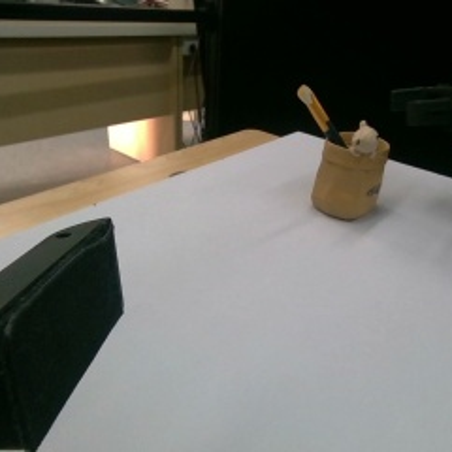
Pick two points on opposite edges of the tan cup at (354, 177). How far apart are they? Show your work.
Actual size ≈ 7.2 cm
Opposite edges: (320, 169), (382, 184)
Apparent size = sqrt((382 - 320)^2 + (184 - 169)^2) = 64 px
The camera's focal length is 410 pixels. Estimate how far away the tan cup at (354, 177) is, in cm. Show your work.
Distance from the camera = focal length * actual size / apparent size = 410 * 7.2 / 64 = 46.1 cm
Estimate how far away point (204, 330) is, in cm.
29.1
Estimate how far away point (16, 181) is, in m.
1.942
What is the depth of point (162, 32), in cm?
166.8
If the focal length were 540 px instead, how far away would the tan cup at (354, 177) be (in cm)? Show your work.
Distance from the camera = focal length * actual size / apparent size = 540 * 7.2 / 64 = 60.8 cm
